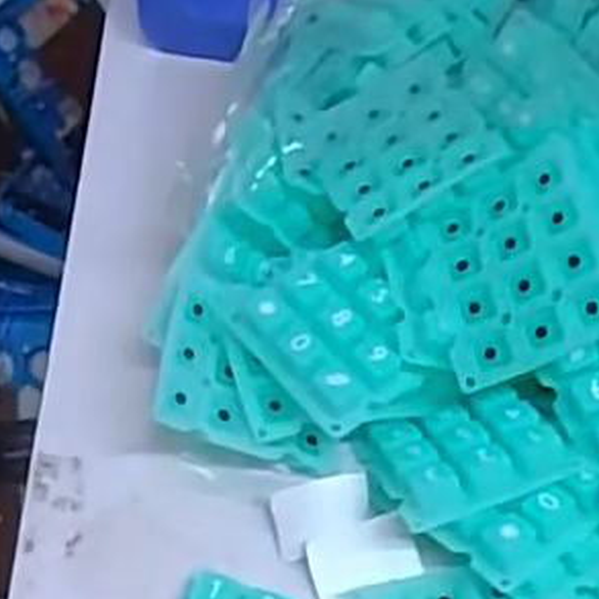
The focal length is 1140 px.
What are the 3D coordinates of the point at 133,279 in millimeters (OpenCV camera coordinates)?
(-59, -7, 410)

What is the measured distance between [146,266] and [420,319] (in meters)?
0.13

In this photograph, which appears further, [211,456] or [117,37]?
[117,37]

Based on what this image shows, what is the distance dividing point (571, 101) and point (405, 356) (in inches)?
3.60

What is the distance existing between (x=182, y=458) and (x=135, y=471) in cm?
1.4

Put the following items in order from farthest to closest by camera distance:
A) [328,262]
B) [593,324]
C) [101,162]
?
[101,162] → [328,262] → [593,324]

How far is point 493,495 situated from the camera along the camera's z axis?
29.7 centimetres

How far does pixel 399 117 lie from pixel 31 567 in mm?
174

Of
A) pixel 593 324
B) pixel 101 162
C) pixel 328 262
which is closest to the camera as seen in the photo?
pixel 593 324

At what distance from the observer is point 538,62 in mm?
353

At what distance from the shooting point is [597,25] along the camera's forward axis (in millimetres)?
364

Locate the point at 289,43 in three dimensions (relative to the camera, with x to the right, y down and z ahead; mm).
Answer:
(-4, -89, 398)

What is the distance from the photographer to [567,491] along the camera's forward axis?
300 mm

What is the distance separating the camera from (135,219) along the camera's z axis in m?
0.43

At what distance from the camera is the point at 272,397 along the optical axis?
1.075 ft

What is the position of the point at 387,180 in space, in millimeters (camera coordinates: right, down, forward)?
(26, -36, 342)

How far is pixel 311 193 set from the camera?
0.36 metres

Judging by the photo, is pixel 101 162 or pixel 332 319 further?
pixel 101 162

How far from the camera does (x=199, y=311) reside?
0.34 m

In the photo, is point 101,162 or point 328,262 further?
point 101,162

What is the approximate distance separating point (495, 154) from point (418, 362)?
0.07 meters

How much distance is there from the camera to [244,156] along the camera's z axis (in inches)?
14.15
